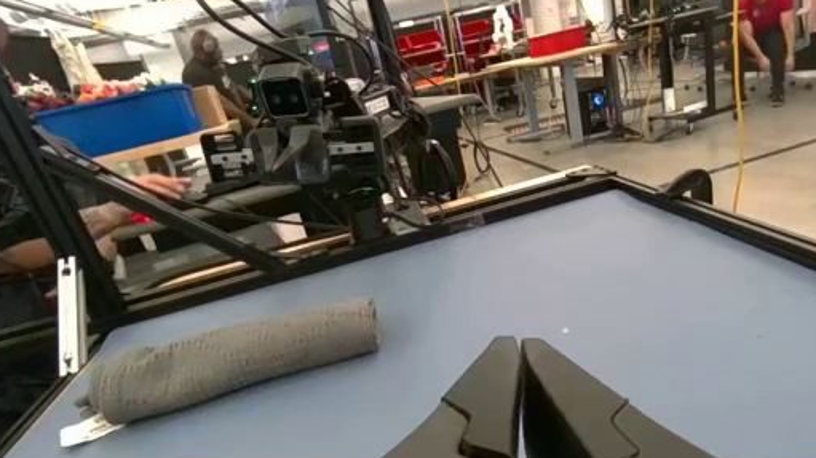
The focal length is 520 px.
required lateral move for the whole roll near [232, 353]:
left
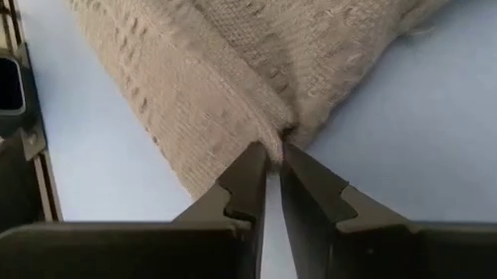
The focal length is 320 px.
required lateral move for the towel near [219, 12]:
left
